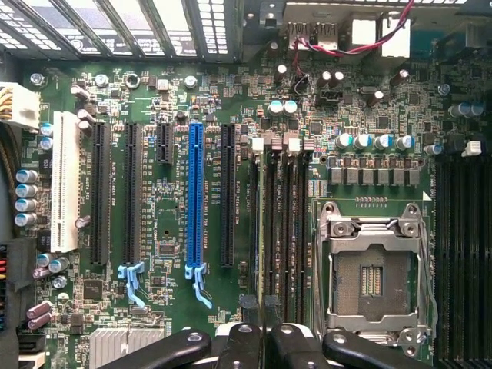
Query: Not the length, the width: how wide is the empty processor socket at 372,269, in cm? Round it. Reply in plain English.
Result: The empty processor socket at 372,269 is approximately 5 cm in width.
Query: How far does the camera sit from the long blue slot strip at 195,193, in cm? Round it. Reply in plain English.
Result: The distance between the lens and the long blue slot strip at 195,193 is 19 cm.
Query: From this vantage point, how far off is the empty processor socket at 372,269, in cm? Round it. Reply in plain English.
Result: From the viewpoint of this photo, the empty processor socket at 372,269 is 20 cm away.
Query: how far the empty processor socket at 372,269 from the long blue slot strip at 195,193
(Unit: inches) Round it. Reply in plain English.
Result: The vector from the empty processor socket at 372,269 to the long blue slot strip at 195,193 has a length of 5 in.
